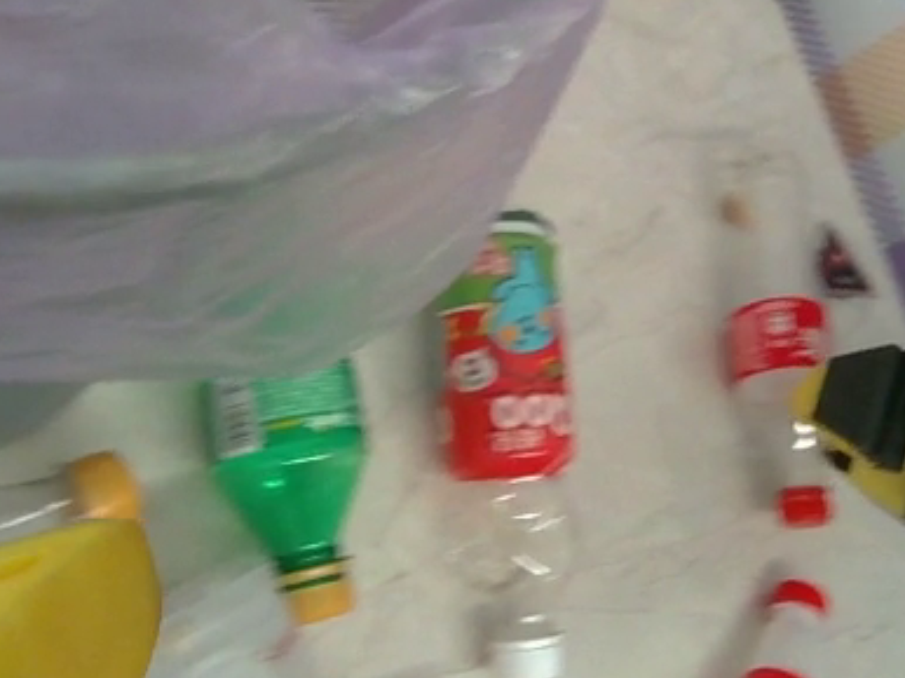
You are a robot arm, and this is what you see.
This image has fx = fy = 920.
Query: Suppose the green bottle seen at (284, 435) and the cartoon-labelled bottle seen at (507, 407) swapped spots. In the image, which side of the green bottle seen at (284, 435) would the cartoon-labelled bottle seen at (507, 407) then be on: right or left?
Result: left
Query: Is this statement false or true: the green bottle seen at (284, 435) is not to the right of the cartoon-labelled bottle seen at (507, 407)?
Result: true
